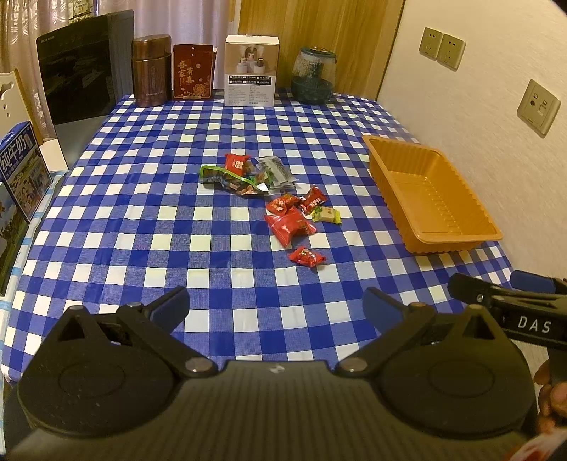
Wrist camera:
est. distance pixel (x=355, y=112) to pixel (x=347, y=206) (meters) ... 0.445
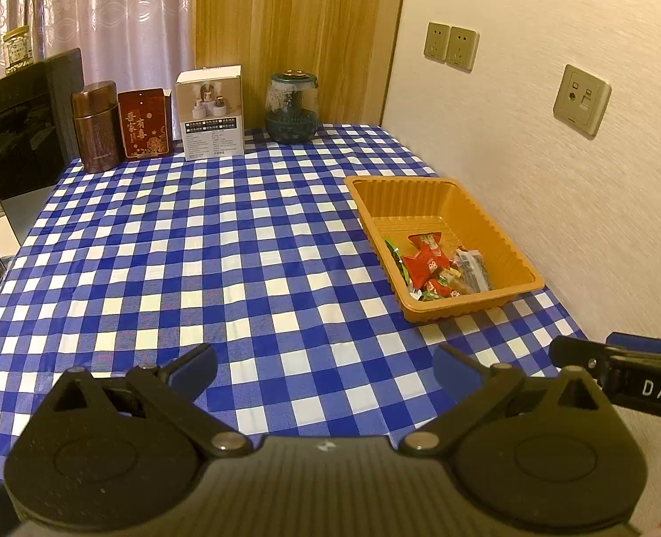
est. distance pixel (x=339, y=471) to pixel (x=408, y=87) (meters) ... 0.879
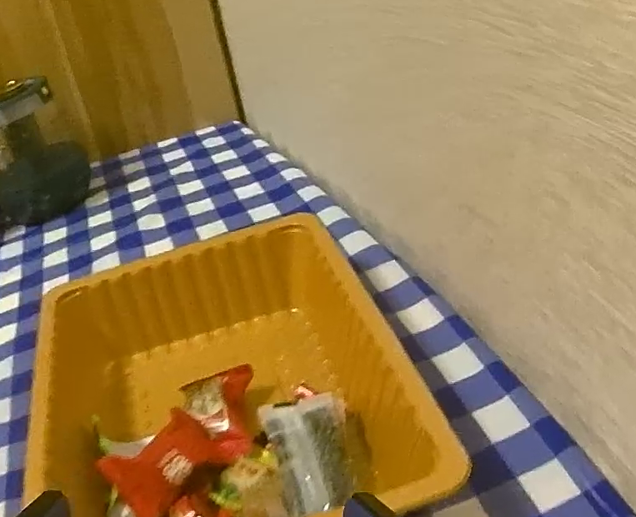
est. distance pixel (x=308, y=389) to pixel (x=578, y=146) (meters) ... 0.219
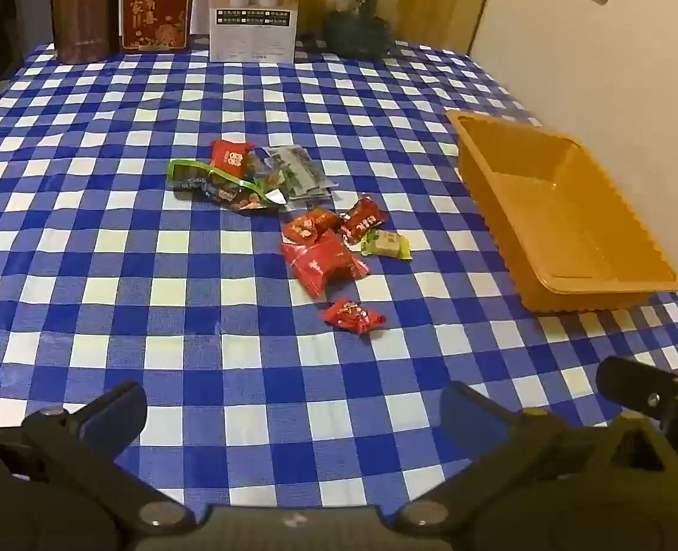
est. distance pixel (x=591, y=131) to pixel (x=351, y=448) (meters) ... 0.602
